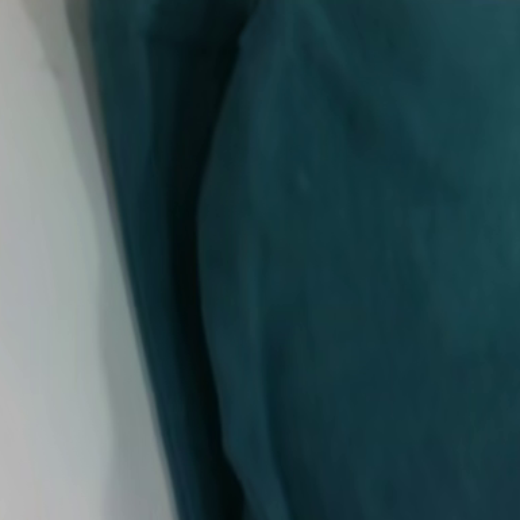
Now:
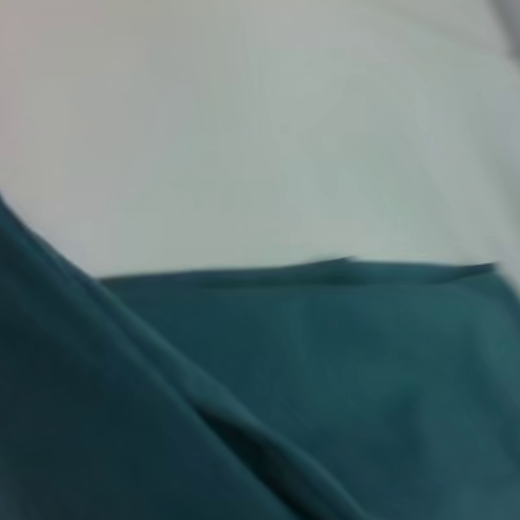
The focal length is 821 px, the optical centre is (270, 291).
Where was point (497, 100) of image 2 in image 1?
out of view
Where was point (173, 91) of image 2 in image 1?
out of view
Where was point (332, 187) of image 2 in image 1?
out of view
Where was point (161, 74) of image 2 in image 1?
out of view
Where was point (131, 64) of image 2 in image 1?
out of view
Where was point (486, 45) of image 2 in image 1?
out of view
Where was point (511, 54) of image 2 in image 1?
out of view
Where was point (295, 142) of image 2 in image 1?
out of view
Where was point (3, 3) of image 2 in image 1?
out of view
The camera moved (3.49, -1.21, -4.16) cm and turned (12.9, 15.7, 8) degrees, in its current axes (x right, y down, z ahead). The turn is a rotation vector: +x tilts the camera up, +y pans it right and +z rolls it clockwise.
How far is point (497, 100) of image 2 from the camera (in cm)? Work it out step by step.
In image 1: out of view, so can't triangulate
Depth ~ 79.3 cm
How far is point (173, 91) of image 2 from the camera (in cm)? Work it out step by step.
In image 1: out of view, so can't triangulate
Depth ~ 40.3 cm
